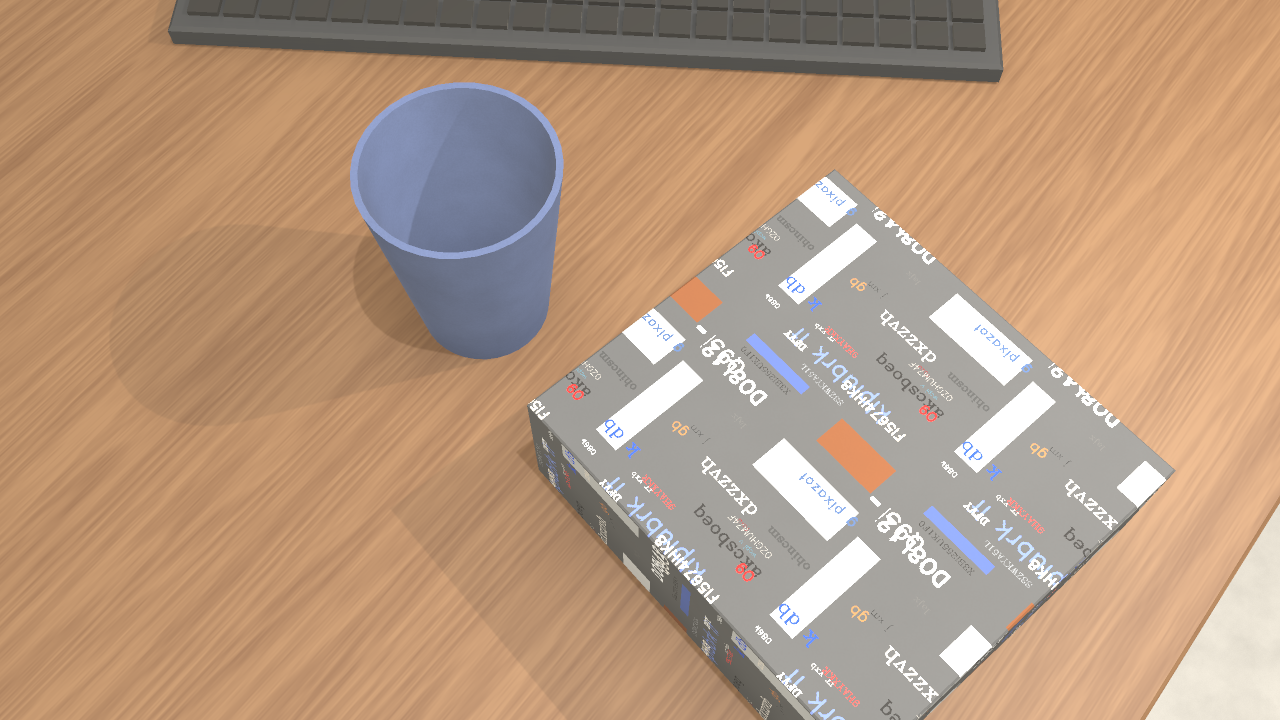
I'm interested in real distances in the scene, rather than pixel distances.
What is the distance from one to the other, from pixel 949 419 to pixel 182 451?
339mm

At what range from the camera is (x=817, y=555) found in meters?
0.517

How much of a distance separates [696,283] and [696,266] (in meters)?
0.087

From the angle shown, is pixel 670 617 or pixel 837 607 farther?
pixel 670 617

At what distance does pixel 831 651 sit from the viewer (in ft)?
1.642

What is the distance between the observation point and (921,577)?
0.513m

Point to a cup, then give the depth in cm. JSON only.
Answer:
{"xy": [463, 200], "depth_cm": 62.4}

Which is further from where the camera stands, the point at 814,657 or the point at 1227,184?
the point at 1227,184

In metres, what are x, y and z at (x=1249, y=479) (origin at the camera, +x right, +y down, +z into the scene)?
(0.273, 0.053, 0.606)

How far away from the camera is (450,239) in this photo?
2.106ft

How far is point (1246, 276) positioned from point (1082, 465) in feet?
0.614

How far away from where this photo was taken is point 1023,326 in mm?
641

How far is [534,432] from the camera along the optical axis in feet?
1.861

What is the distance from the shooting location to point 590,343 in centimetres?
63.8

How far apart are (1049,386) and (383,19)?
386 millimetres

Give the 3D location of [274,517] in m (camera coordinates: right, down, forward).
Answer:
(-0.162, 0.070, 0.599)

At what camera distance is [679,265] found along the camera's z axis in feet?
2.155

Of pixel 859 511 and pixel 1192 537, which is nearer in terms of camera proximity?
pixel 859 511
